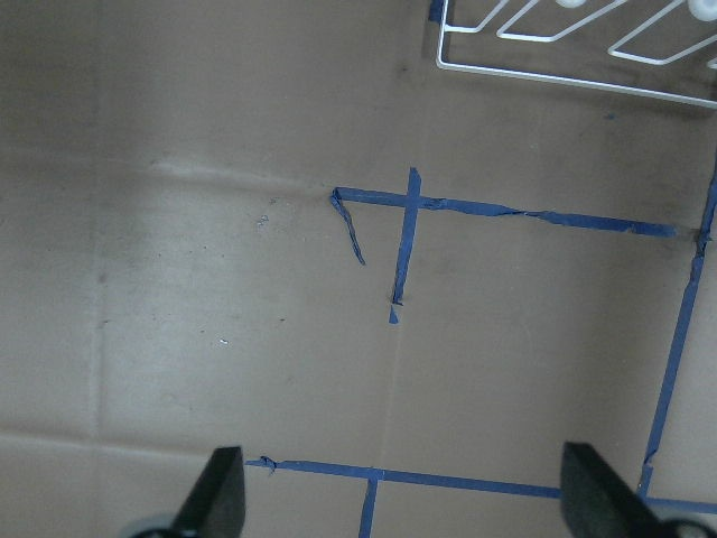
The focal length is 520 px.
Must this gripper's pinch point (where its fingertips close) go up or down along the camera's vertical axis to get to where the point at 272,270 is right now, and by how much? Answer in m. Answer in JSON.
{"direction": "up", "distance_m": 0.056}

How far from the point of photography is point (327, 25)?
0.40 metres

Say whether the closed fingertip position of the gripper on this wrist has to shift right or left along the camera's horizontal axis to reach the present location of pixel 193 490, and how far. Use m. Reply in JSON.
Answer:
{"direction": "left", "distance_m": 0.051}

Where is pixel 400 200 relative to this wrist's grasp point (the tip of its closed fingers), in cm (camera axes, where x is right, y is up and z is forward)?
(2.0, 11.3, 25.9)

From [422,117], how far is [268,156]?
125 mm

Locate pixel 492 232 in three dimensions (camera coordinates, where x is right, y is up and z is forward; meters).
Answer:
(0.107, 0.030, 0.423)

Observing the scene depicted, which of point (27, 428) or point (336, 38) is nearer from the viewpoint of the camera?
point (336, 38)

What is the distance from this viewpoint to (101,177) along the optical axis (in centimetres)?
41.6

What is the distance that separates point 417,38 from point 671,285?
28.8cm

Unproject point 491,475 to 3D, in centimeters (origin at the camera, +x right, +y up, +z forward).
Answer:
(11.6, -18.4, 46.3)

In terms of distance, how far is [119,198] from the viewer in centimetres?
41.9

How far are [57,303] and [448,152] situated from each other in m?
0.34

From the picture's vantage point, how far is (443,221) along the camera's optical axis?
0.42 meters

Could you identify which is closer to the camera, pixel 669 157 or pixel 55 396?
pixel 669 157

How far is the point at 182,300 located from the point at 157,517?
206 mm

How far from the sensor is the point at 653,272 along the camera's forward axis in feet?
1.41

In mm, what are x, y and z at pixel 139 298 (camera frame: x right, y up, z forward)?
(-184, -25, 434)

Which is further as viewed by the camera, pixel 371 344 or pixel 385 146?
pixel 371 344

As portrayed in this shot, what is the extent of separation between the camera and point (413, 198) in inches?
16.49

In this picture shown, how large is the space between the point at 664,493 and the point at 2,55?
664 mm

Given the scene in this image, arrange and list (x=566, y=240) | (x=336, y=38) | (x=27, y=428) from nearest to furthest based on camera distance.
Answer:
(x=336, y=38) → (x=566, y=240) → (x=27, y=428)

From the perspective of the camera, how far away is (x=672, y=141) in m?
0.41

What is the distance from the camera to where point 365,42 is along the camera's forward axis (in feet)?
1.30

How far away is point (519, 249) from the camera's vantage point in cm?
42.6

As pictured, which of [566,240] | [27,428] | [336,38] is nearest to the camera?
[336,38]

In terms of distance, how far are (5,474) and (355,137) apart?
43.2 centimetres

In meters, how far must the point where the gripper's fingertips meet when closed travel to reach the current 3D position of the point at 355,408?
0.30
